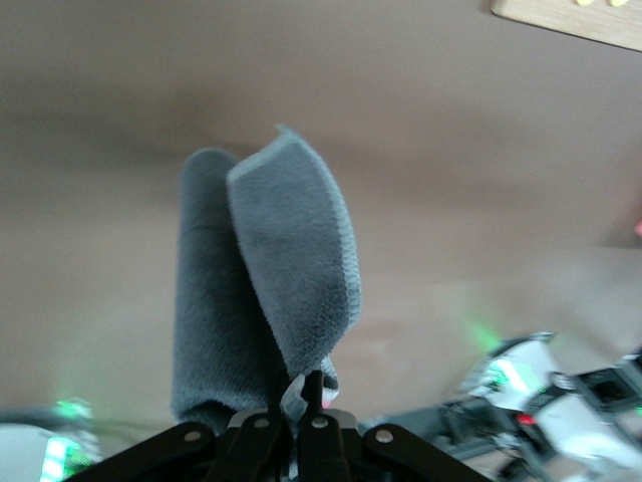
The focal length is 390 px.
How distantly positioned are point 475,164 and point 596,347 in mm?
1026

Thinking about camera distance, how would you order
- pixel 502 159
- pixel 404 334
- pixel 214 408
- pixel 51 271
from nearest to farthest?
1. pixel 214 408
2. pixel 51 271
3. pixel 502 159
4. pixel 404 334

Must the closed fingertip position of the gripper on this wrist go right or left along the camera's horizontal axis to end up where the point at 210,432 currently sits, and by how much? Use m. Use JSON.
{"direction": "left", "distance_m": 0.023}

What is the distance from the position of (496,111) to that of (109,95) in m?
0.43

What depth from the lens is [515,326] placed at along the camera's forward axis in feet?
2.97

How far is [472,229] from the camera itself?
615 millimetres

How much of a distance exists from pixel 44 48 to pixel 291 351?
12.62 inches

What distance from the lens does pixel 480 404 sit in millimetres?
1147

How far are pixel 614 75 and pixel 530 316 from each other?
1.835 ft

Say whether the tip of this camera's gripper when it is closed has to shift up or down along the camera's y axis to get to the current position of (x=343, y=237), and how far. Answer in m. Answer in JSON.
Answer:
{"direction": "up", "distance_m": 0.065}

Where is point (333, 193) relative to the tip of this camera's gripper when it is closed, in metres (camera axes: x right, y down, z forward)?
(0.014, -0.085, 0.004)

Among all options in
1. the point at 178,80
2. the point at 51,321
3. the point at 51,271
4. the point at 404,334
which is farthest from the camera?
the point at 404,334

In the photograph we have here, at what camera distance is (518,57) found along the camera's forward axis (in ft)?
1.44

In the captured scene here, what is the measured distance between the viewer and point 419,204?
1.773 ft

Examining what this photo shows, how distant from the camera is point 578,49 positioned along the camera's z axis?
45.9 centimetres

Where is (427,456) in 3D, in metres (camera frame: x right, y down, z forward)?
(0.027, 0.055, 0.100)

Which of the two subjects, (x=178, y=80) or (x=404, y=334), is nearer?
(x=178, y=80)

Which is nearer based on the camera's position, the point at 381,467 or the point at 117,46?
the point at 381,467

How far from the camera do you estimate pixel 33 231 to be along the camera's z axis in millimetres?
389

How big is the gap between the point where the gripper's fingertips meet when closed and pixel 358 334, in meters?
0.56

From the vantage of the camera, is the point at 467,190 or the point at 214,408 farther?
the point at 467,190

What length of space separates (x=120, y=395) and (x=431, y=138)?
1.931ft

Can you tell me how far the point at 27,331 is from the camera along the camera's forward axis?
0.46 metres

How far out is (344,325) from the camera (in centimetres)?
14.9

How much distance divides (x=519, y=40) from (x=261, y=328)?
440 millimetres

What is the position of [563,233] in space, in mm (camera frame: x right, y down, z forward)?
(440, -22, 710)

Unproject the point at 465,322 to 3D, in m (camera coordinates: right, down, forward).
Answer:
(0.296, 0.162, 0.810)
